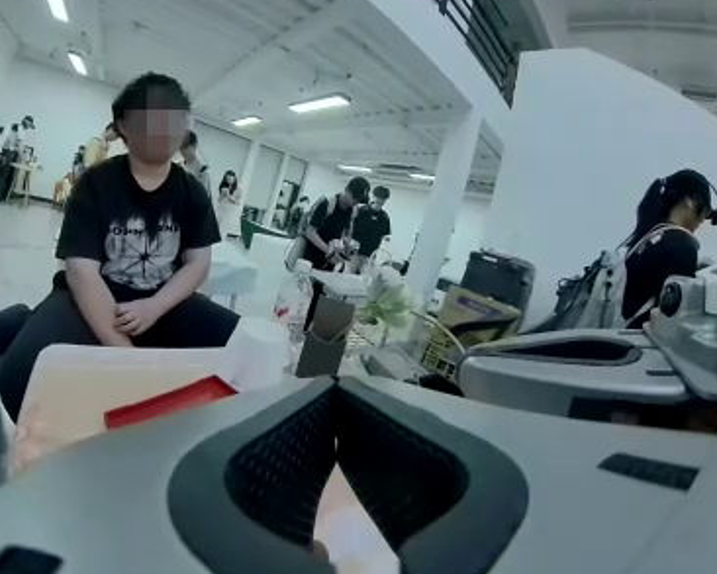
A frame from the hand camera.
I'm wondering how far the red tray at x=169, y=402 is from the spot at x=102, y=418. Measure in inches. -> 3.8
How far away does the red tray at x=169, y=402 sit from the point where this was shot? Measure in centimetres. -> 37.8
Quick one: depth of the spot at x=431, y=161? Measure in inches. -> 179.1
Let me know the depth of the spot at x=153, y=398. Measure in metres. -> 0.358
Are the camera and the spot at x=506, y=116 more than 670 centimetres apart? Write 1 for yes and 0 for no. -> 0
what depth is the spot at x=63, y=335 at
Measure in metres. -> 0.517
